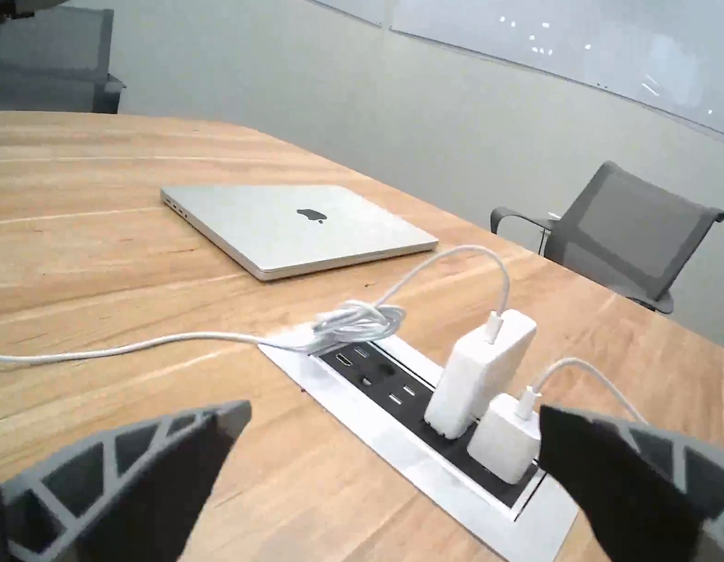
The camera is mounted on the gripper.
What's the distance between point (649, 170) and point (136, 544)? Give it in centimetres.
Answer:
A straight line from point (649, 170) to point (136, 544) would be 250.0 cm long.
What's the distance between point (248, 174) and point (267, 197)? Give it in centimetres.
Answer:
A straight line from point (248, 174) to point (267, 197) would be 15.9 cm long.
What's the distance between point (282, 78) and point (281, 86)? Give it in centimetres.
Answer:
A straight line from point (282, 78) to point (281, 86) would be 4.1 cm long.
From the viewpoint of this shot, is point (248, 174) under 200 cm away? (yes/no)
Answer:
Yes
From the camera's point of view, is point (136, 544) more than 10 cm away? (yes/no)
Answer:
No
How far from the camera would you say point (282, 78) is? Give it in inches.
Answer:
Measured from the camera, point (282, 78) is 100.1 in away.
